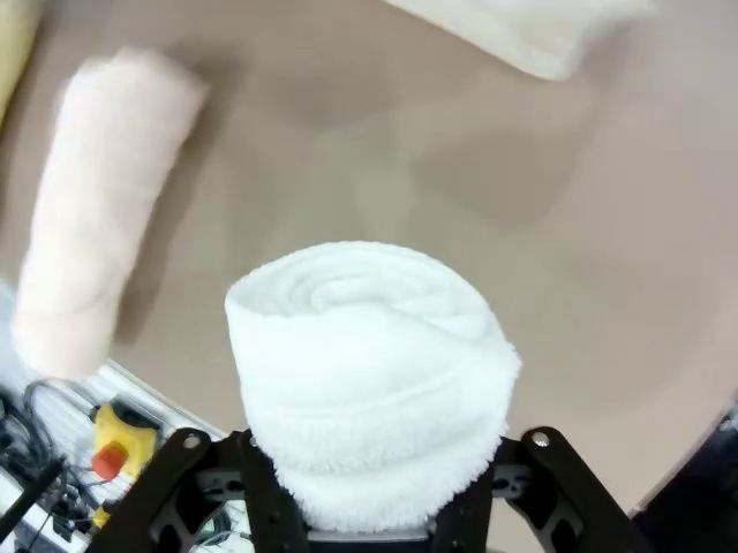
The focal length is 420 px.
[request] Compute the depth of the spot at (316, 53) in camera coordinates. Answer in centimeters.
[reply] 21.3
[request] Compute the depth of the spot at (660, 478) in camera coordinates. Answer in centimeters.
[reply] 29.1
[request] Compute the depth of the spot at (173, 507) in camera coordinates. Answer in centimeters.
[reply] 8.4
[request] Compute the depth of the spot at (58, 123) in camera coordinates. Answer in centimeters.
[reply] 16.8
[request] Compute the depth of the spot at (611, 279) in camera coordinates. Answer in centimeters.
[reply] 24.1
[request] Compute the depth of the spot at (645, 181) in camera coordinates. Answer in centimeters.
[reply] 22.0
